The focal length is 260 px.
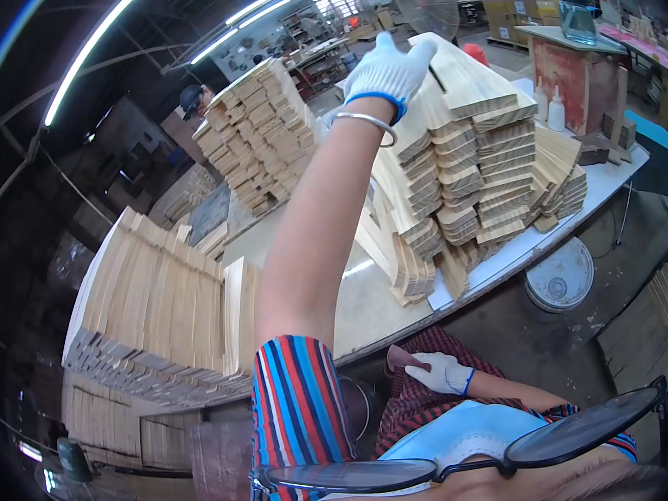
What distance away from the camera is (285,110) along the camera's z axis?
720 mm

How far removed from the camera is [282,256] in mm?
205

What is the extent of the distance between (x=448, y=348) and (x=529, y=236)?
0.304m

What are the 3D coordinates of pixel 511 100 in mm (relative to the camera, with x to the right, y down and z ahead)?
(181, -156, 184)

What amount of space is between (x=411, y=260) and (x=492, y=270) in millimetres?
174

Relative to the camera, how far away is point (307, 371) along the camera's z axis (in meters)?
0.172

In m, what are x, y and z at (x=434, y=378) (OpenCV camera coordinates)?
(0.176, 0.230, 0.393)

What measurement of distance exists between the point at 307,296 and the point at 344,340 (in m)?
0.364

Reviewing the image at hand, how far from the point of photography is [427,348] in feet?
1.758

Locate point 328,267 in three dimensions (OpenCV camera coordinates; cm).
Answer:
(-0.5, 1.4, 21.4)

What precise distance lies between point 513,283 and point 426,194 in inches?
38.29

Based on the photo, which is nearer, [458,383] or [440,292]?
[458,383]

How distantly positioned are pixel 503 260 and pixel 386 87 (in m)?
0.414

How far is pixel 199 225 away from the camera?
1255mm

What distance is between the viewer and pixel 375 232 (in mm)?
601

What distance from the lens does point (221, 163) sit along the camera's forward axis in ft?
2.582

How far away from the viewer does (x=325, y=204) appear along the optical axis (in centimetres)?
20.6

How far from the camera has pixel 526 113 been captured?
0.606 ft

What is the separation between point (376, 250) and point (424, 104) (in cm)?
34.4
